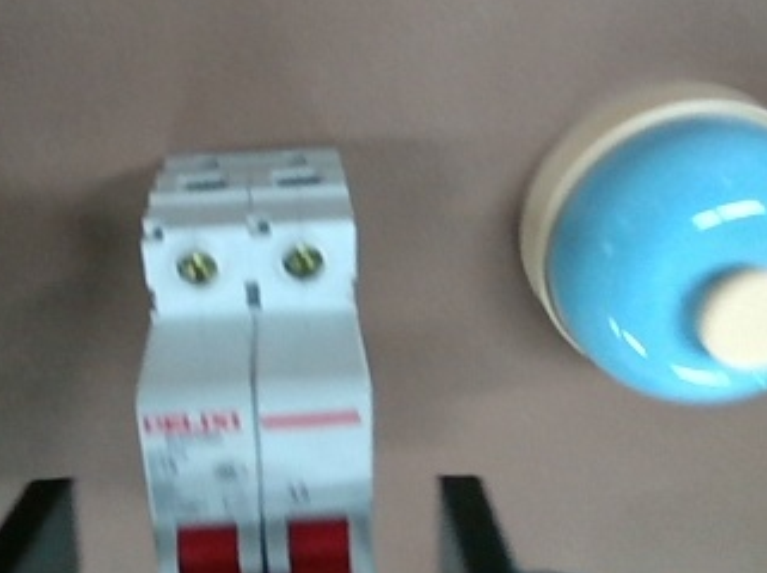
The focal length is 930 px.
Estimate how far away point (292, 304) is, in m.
0.156
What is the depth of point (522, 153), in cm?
19.6
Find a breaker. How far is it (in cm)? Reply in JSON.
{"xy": [256, 390], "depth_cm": 14.2}
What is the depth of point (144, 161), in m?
0.194
